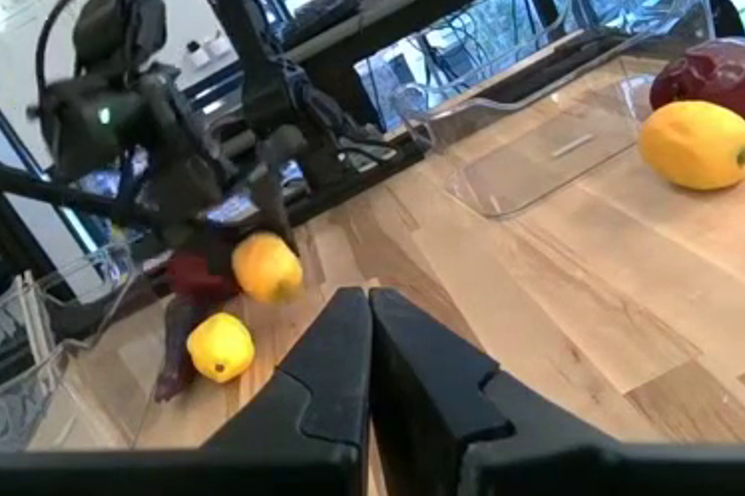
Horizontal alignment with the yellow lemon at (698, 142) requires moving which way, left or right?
Looks like right.
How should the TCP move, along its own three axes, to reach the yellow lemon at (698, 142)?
It's 0.234 meters right, 0.052 meters down and 0.304 meters forward.
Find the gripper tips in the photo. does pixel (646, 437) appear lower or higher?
In the photo, pixel (646, 437) appears lower than the gripper tips.
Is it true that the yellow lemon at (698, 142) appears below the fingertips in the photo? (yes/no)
No.
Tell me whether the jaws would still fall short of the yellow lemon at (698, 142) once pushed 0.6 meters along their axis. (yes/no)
No.
